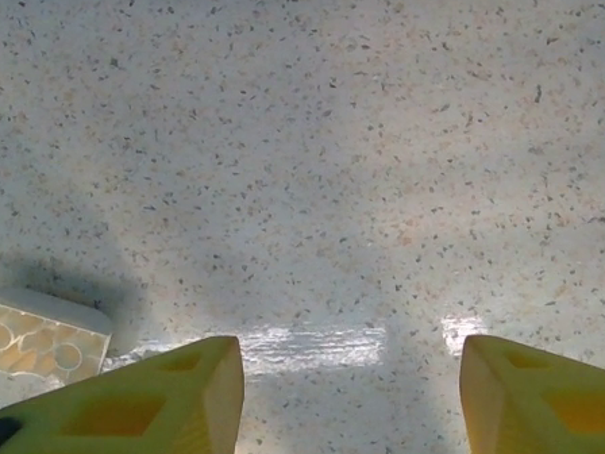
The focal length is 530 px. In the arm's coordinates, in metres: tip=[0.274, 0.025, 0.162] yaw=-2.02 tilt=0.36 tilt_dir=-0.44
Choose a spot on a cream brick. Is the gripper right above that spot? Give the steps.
Cream brick: pixel (34, 333)
Spot straight below the gripper: (351, 208)
Gap right in the image ~ -0.141 m
Gap up in the image ~ -0.051 m
Image right, in the arm's axes = (cos(yaw), sin(yaw)) = (cos(-2.02), sin(-2.02)) = (-0.434, -0.901)
Image up, in the arm's axes = (-sin(yaw), cos(yaw)) = (0.901, -0.434)
Move = gap right * image right + gap up * image up = -0.141 * (-0.434, -0.901) + (-0.051) * (0.901, -0.434) = (0.015, 0.149) m
New position = tip + move = (0.274, 0.025) + (0.015, 0.149) = (0.289, 0.174) m
Distance to move = sqrt(0.015**2 + 0.149**2) = 0.150 m
Lined up (within 0.02 m)? 0.150 >= 0.02, so no
